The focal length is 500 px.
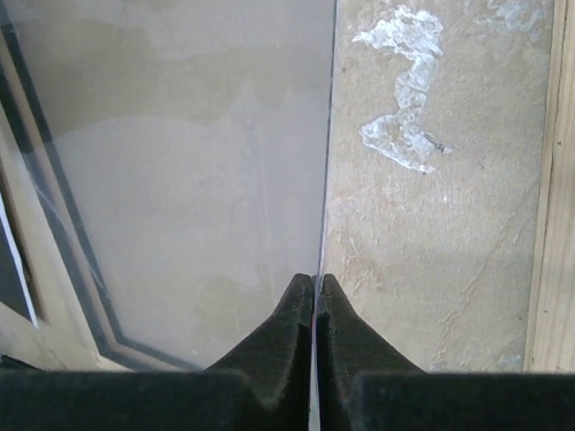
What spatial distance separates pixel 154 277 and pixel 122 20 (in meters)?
0.16

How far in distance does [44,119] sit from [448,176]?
0.26 metres

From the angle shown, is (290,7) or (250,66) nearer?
(290,7)

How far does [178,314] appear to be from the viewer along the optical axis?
34.2 centimetres

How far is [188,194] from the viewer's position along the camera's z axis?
0.923 feet

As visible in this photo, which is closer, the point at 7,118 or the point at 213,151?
the point at 213,151

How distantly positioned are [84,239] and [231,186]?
0.535 feet

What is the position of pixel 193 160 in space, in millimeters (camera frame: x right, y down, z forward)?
(-49, -28, 268)

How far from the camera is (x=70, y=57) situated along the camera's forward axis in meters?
0.29

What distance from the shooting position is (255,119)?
23.2 centimetres

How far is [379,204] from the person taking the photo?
0.697ft

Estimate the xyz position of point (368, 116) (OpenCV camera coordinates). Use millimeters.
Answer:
(32, -39, 198)

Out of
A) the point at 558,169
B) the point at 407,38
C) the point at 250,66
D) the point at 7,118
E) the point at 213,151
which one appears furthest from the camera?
the point at 7,118

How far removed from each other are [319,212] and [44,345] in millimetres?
401

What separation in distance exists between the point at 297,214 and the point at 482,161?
0.305 feet

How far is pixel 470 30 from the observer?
0.536ft

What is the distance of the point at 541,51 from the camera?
6.07 inches

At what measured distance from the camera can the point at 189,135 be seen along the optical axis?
261 millimetres

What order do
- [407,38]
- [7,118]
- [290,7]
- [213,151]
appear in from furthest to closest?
[7,118] > [213,151] > [290,7] > [407,38]

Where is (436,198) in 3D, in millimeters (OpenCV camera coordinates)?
(59, -7, 196)

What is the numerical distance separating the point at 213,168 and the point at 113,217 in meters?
0.11

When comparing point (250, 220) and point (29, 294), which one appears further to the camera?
point (29, 294)

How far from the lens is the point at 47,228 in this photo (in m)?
0.40
